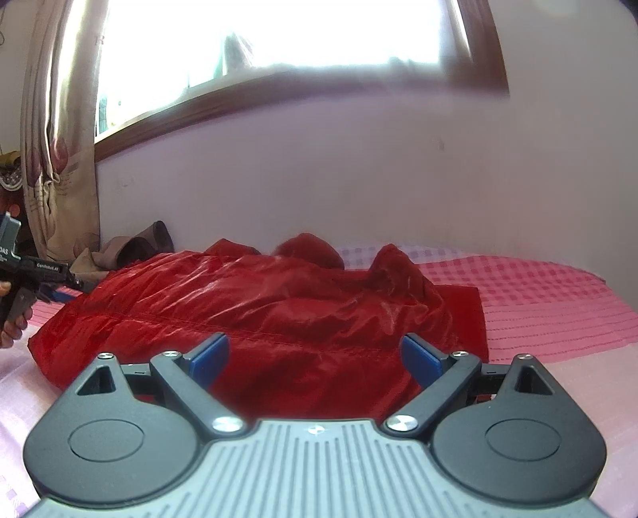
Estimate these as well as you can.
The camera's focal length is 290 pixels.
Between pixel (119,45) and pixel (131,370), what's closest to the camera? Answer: pixel (131,370)
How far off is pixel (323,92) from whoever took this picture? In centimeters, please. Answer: 48.9
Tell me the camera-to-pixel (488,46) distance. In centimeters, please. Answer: 38.1
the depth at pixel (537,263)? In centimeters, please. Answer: 46.6
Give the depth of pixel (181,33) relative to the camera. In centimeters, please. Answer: 59.7
